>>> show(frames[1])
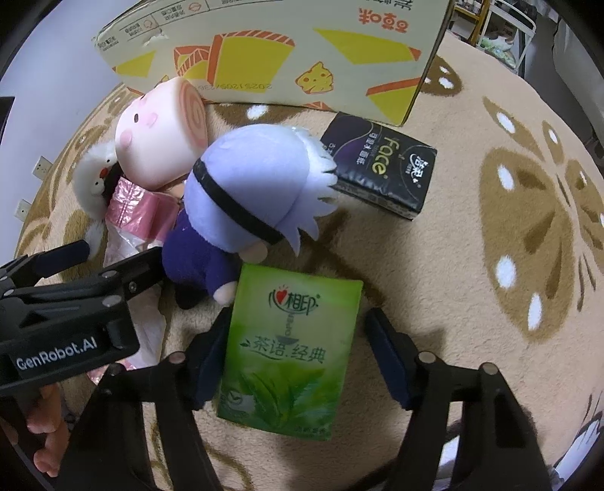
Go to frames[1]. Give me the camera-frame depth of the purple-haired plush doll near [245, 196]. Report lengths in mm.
About 82 mm.
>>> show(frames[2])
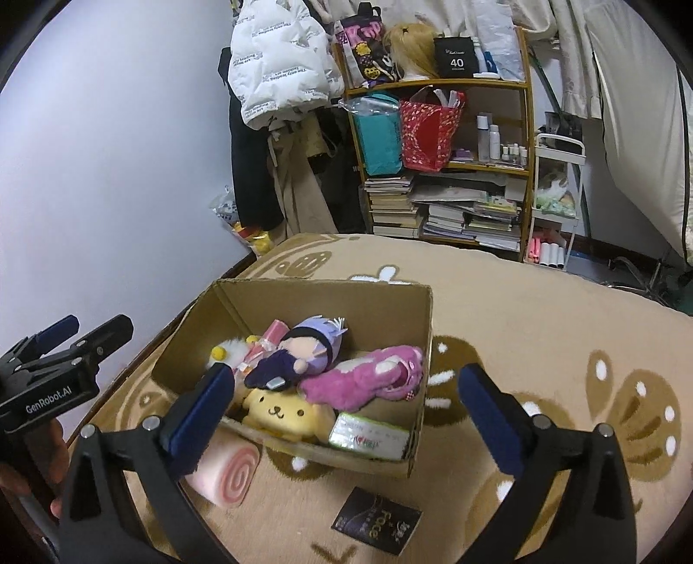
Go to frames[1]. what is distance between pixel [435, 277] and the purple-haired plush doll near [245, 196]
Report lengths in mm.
About 108 mm.
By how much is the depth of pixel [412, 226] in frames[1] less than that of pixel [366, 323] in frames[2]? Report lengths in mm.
147 mm.
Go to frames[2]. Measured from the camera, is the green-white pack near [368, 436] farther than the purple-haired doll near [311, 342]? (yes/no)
No.
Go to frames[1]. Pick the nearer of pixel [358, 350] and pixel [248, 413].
Pixel [248, 413].
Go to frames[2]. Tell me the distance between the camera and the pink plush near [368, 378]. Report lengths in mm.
About 222 mm.
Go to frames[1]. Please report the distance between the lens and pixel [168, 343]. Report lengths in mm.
About 115 mm.
